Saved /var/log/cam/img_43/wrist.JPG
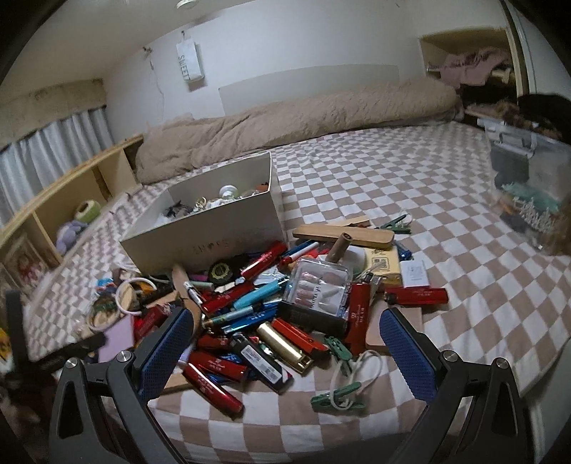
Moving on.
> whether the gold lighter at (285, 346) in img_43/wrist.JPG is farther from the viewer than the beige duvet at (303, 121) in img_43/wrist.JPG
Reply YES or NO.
NO
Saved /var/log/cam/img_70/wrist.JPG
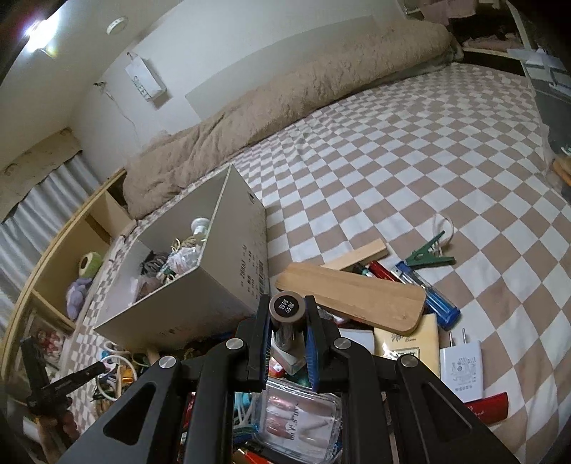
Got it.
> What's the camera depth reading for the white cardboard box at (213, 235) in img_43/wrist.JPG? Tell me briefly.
About 333 millimeters from the camera.
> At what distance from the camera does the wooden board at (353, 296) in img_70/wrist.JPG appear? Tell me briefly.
Depth: 185 millimeters.
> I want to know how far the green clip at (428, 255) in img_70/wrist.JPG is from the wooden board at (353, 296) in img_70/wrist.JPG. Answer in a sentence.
It's about 89 millimeters.
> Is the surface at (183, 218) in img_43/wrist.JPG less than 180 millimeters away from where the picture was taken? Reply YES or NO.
NO
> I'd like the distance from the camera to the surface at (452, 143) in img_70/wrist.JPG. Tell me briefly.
Estimated at 281 millimeters.
